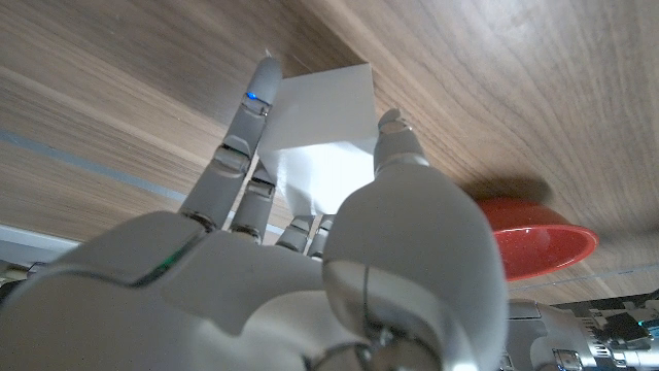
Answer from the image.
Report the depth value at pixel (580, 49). About 14.0 centimetres
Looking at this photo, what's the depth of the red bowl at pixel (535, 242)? About 27.6 centimetres
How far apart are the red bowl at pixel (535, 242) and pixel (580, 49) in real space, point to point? About 21.7 centimetres
